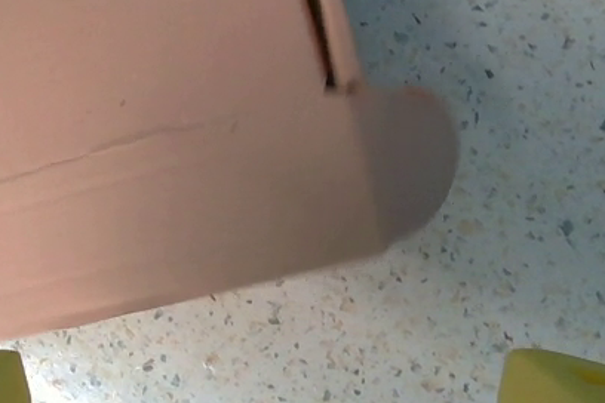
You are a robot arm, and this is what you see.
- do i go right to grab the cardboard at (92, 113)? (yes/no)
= no
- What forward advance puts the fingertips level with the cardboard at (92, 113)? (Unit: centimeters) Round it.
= 7
